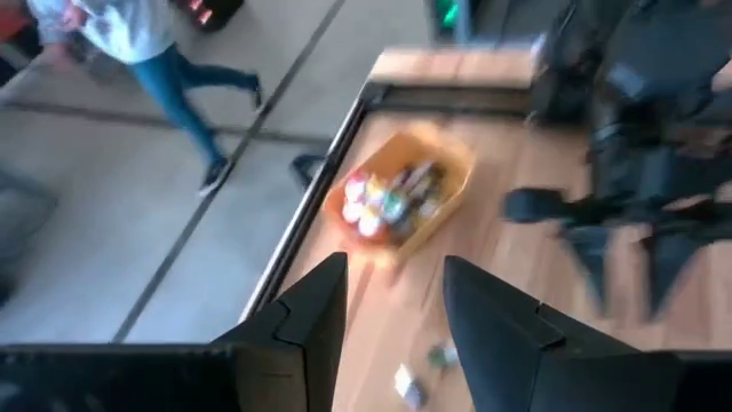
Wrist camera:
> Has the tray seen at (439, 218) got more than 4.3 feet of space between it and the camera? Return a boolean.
false
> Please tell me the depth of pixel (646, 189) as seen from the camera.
roughly 0.9 feet
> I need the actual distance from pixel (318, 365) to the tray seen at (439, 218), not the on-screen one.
roughly 1.6 feet
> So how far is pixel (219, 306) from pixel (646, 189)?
roughly 5.6 feet
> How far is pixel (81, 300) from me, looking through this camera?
roughly 6.4 feet
